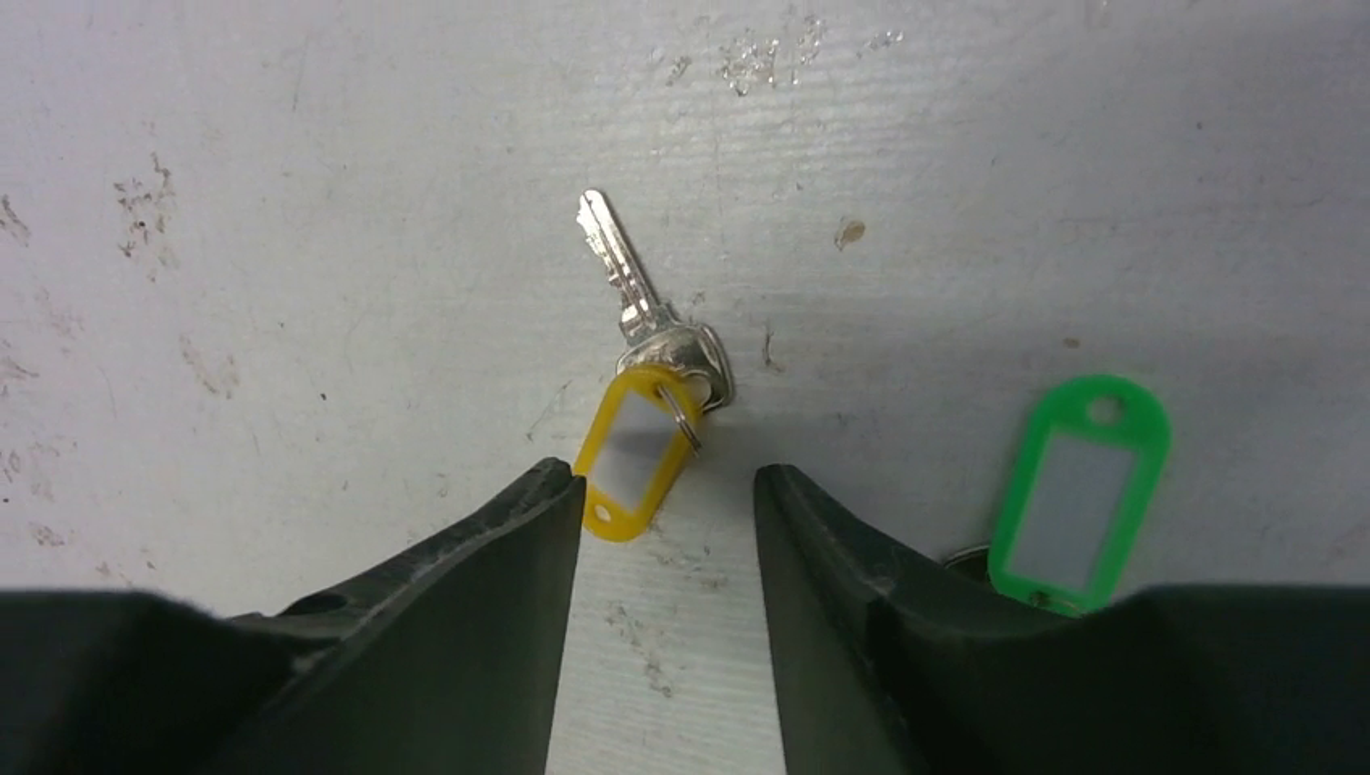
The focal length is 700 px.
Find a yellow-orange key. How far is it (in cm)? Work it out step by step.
Position in the image: (640, 448)
Opposite edges: (589, 433), (679, 473)
Size in pixels = sqrt((679 - 589)**2 + (473 - 433)**2) = 98 px
Physical size ~ 2.3 cm
Depth = focal length * physical size / size in pixels = 700 * 2.3 / 98 = 16.4 cm
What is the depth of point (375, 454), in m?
0.20
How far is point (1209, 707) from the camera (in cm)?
3.1
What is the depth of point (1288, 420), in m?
0.11
